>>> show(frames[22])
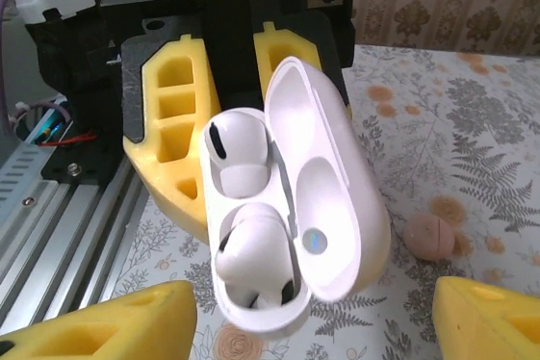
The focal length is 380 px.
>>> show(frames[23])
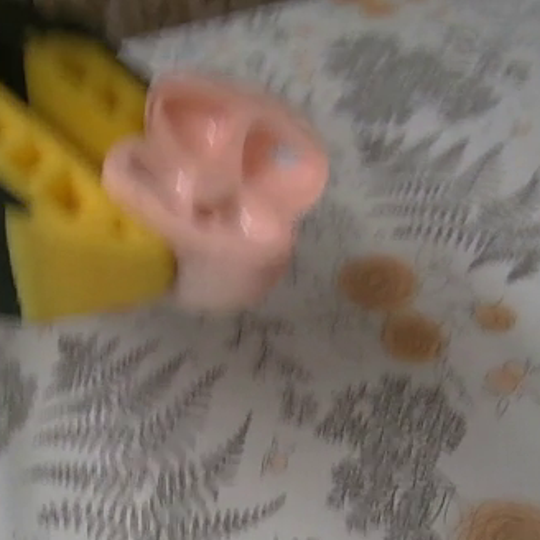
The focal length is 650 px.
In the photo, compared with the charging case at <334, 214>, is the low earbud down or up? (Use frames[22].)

up

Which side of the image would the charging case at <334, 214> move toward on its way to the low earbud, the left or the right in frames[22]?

left

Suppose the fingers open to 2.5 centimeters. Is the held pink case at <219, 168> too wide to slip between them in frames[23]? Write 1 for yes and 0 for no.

1

